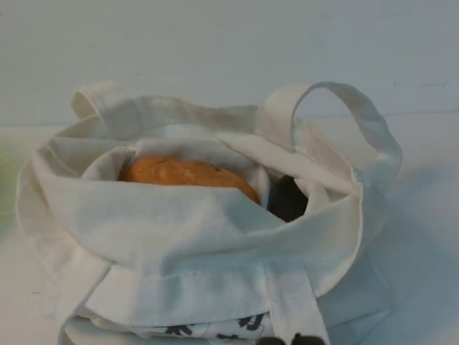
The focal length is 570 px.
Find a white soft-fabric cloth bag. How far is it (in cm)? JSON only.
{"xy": [172, 260], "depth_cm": 28.6}
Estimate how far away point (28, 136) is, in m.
0.601
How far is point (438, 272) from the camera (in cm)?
39.8
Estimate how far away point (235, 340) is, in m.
0.343
